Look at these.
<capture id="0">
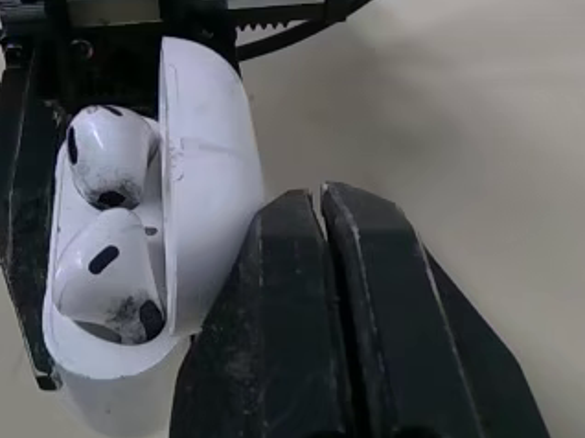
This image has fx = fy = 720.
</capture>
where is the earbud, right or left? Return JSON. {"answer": "left"}
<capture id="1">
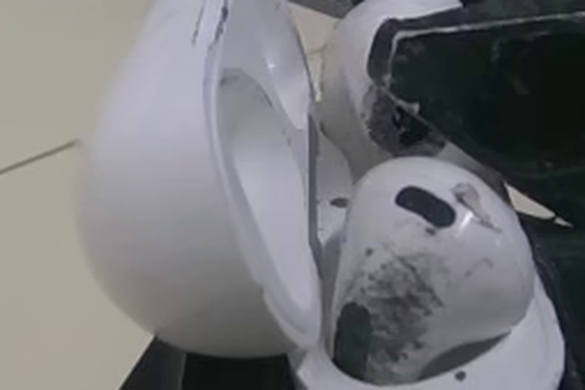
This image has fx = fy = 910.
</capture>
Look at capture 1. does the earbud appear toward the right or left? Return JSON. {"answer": "right"}
